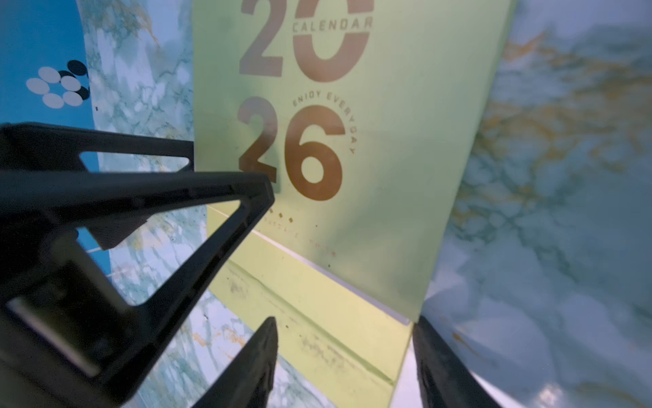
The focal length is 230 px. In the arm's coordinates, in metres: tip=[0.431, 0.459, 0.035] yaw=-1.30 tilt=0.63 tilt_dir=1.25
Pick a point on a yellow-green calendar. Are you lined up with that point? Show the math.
Yellow-green calendar: at (405, 141)
Spot straight below the gripper: (353, 314)
Offset right in the picture ~ 0.021 m
Offset up in the picture ~ 0.072 m
Picture right, in the arm's axes = (cos(yaw), sin(yaw)) = (cos(-1.30), sin(-1.30)) = (0.267, -0.964)
Picture up, in the arm's axes = (-sin(yaw), cos(yaw)) = (0.964, 0.267)
Move = offset right * picture right + offset up * picture up = 0.021 * (0.267, -0.964) + 0.072 * (0.964, 0.267) = (0.075, -0.001) m
Goal = tip + move = (0.431, 0.459) + (0.075, -0.001) = (0.506, 0.458) m
Distance to move = sqrt(0.075**2 + (-0.001)**2) = 0.075 m
Lined up (within 0.02 m)? 0.075 >= 0.02, so no
